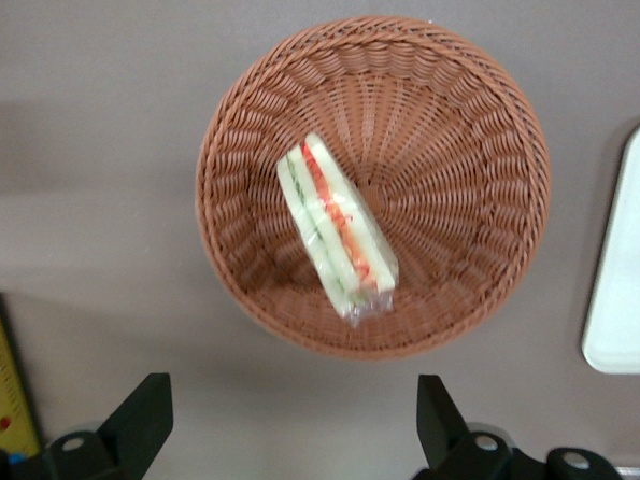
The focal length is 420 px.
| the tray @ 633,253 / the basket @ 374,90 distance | 29.8 cm |
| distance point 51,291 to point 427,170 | 41.4 cm |
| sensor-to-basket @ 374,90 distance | 35.4 cm |
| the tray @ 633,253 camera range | 39.9 cm |
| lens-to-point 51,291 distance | 45.6 cm |
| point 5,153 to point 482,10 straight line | 45.3 cm |
